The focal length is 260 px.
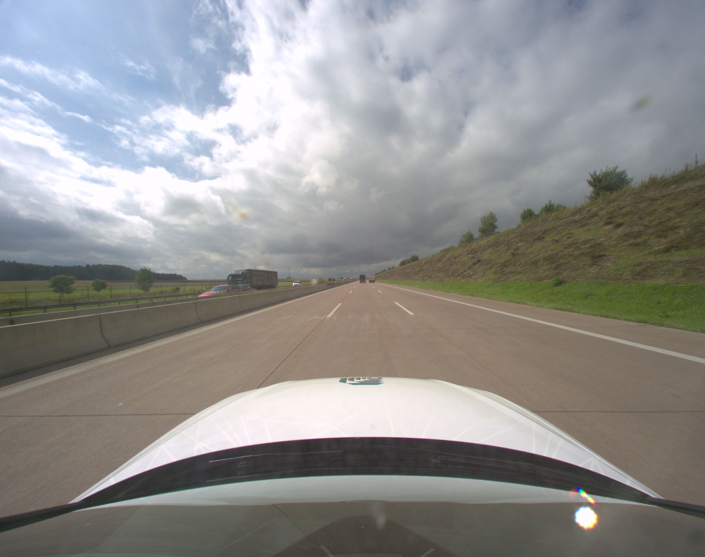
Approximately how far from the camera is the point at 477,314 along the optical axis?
10.7 metres

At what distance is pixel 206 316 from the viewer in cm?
1014

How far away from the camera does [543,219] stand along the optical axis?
37.6 m

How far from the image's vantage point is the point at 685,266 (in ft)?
40.5

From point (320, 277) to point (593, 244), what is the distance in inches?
1453

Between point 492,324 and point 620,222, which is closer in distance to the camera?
point 492,324

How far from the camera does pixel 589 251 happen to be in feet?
64.8

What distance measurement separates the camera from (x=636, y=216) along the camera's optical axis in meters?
20.0

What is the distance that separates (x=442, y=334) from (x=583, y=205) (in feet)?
117

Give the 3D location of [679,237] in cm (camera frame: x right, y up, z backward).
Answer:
(1766, 215, -1447)

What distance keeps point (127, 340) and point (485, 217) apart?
69.1 meters

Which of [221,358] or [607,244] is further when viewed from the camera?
[607,244]

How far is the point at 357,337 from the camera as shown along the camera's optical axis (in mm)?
6792

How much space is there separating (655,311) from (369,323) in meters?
11.5

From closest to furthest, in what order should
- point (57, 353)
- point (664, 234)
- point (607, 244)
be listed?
point (57, 353) → point (664, 234) → point (607, 244)

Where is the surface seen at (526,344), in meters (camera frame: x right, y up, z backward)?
(3.77, -1.49, -5.89)

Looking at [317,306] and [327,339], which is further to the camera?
[317,306]

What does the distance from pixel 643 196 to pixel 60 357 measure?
35711mm

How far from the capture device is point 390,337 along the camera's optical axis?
691cm

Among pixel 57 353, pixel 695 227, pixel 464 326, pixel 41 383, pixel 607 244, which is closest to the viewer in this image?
pixel 41 383

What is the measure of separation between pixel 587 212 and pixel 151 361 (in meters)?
37.6

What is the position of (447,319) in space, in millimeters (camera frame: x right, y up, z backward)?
(3328, -1538, -9720)

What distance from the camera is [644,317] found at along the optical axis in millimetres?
9089
